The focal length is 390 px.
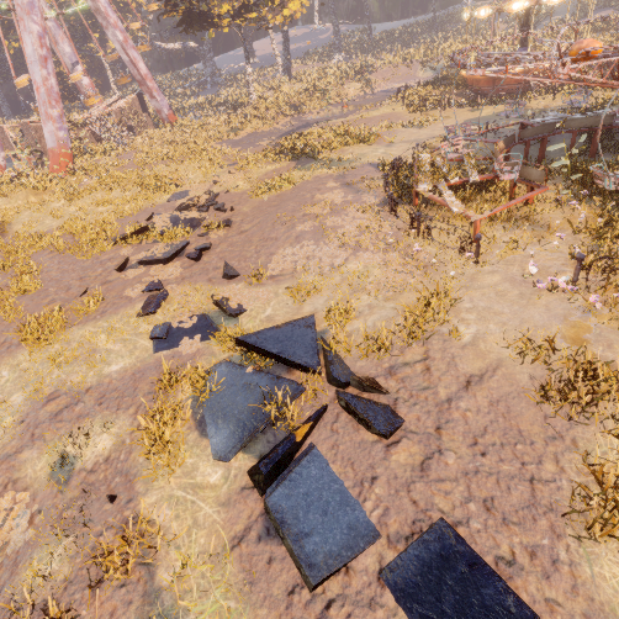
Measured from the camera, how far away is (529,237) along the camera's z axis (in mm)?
10428

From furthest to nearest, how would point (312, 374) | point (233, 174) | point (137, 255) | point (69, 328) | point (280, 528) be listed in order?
1. point (233, 174)
2. point (137, 255)
3. point (69, 328)
4. point (312, 374)
5. point (280, 528)

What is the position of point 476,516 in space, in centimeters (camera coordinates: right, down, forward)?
(212, 265, 537)

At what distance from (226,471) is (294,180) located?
1510 cm

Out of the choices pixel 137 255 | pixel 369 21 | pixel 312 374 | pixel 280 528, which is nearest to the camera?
pixel 280 528

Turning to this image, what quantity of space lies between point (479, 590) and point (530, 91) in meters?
30.0

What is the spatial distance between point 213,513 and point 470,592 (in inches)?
132

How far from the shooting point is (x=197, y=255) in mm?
12914

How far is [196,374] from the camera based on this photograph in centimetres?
828

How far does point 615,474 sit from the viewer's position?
547 cm

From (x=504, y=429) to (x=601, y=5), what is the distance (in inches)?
2570

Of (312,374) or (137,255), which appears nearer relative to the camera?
(312,374)

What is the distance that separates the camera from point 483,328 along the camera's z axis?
7823mm

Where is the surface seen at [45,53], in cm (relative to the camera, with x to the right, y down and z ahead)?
(-1936, -1870, 2667)

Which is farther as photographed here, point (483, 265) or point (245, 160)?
point (245, 160)

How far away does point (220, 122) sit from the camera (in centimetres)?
3711

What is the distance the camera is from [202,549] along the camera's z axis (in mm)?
5372

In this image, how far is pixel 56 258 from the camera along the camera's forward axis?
1502 cm

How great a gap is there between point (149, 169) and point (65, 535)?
24.1 metres

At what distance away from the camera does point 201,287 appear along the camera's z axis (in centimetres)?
1134

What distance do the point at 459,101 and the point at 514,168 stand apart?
62.3 ft

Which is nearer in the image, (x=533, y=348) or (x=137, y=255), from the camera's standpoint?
(x=533, y=348)

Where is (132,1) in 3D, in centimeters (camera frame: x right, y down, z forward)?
(-2539, -4401, 5288)
